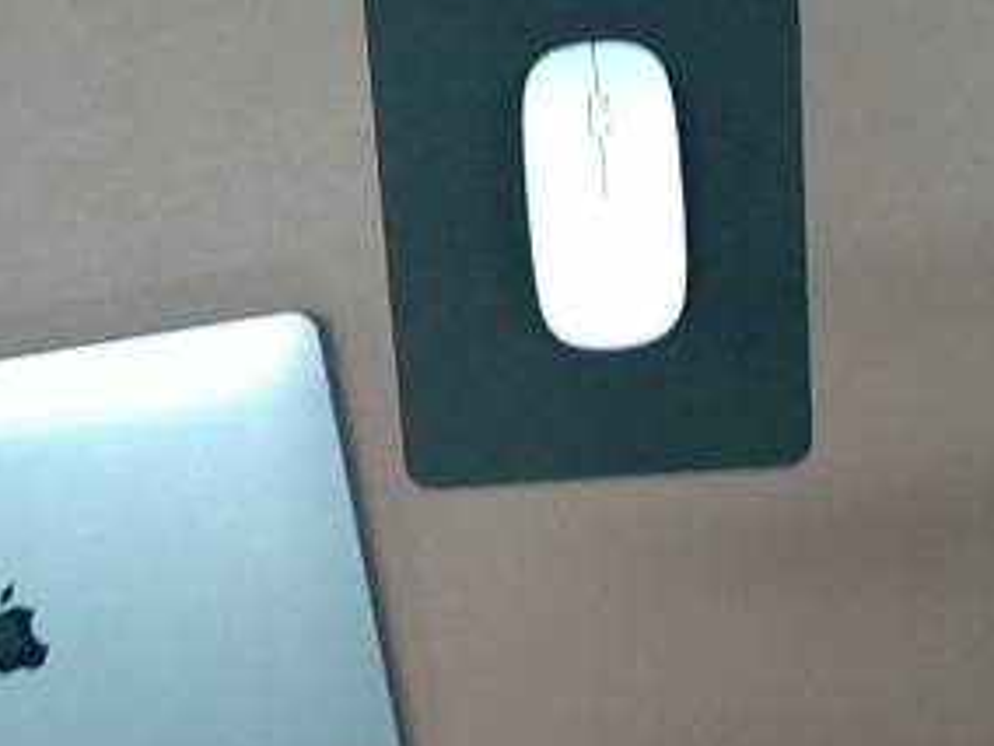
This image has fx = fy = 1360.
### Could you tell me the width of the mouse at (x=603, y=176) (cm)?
6 centimeters

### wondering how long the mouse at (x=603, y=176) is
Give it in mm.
115 millimeters

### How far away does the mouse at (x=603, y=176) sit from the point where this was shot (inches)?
20 inches

